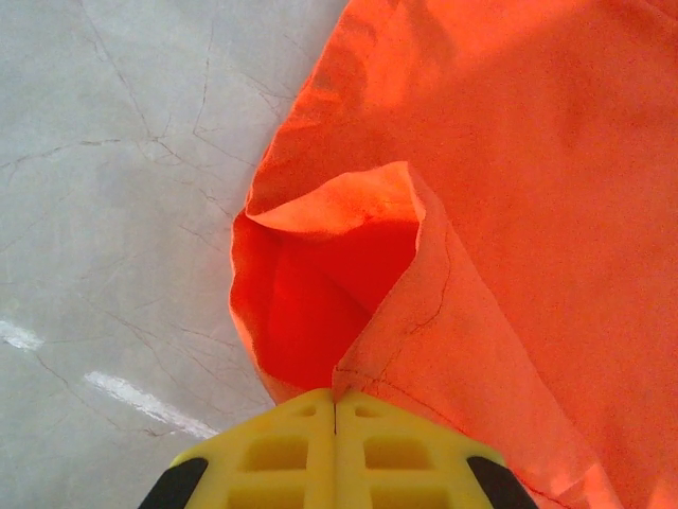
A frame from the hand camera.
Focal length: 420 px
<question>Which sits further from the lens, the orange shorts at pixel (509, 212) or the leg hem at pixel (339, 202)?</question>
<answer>orange shorts</answer>
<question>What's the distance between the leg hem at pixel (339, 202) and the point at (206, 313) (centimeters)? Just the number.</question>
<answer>6.9</answer>
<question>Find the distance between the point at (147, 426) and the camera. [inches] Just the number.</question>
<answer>6.3</answer>
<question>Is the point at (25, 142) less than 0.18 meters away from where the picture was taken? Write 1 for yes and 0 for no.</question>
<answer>1</answer>
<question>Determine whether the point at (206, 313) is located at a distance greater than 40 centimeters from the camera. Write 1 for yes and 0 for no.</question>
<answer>0</answer>
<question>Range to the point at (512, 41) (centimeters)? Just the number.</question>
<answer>19.3</answer>
